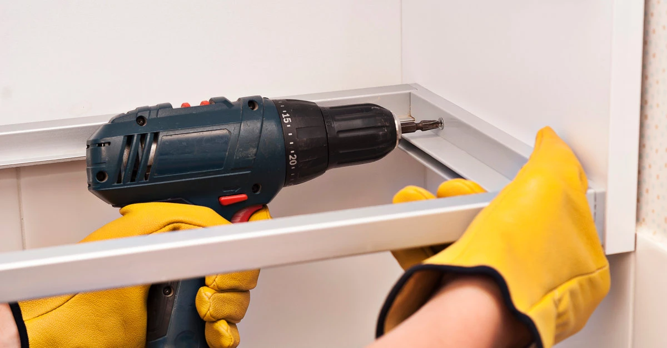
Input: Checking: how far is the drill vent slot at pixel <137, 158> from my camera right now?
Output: Somewhere near 0.580 metres.
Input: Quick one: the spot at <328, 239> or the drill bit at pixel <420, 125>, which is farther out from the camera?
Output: The drill bit at pixel <420, 125>, I'd say.
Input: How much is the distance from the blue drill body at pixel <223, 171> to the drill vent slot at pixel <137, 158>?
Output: Around 0.055 metres, point to point.
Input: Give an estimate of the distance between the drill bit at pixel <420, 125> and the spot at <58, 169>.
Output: 0.282 metres
